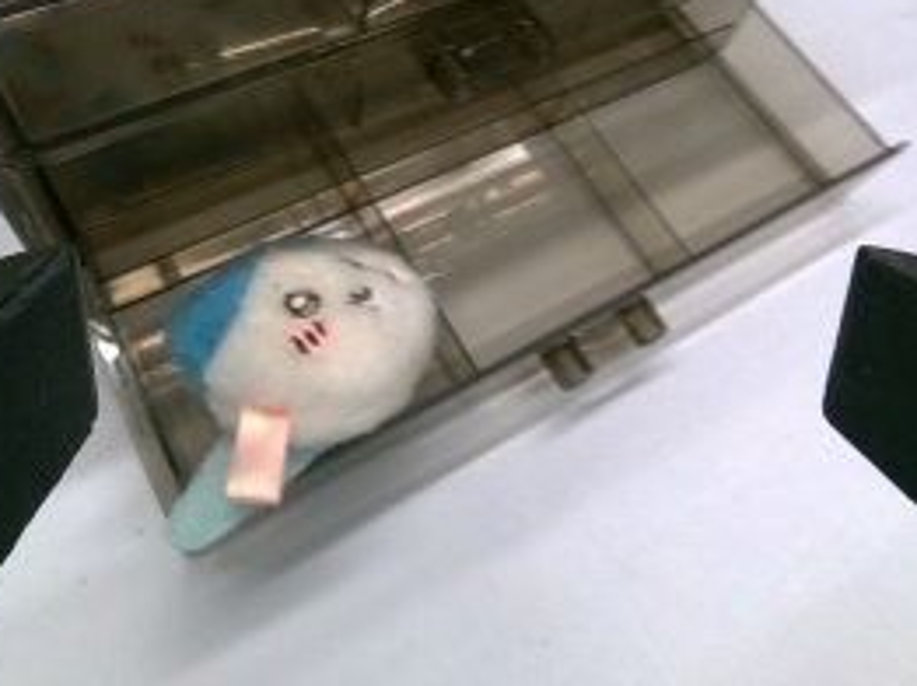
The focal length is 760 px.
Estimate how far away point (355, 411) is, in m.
0.158
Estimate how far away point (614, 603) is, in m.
0.182
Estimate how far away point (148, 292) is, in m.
0.203
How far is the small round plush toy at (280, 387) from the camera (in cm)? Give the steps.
Physical span ≈ 4.4 cm
Edge pixels: (203, 286), (324, 446)
Apparent span = √((324 − 203)² + (446 − 286)²) = 201 px
Distance from the camera = focal length × physical span / apparent span = 760 × 4.4 / 201 = 16.6 cm
